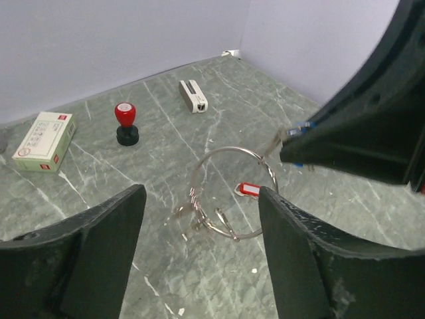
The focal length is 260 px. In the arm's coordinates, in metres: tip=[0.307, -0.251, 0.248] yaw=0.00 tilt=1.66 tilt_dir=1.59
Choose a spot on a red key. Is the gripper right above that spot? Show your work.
Red key: pixel (249, 190)
Spot straight below the gripper: (184, 312)
Gap right in the image ≈ 0.094 m
Gap up in the image ≈ 0.197 m
Image right, in the arm's axes = (cos(yaw), sin(yaw)) = (cos(0.00), sin(0.00)) = (1.000, 0.000)
Image up, in the arm's axes = (-sin(yaw), cos(yaw)) = (0.000, 1.000)
Move = gap right * image right + gap up * image up = 0.094 * (1.000, 0.000) + 0.197 * (0.000, 1.000) = (0.094, 0.197) m
Goal = tip + move = (0.307, -0.251) + (0.094, 0.197) = (0.401, -0.054) m
Length of the move = sqrt(0.094^2 + 0.197^2) = 0.218 m
Lined up (within 0.02 m)? 0.218 >= 0.02, so no
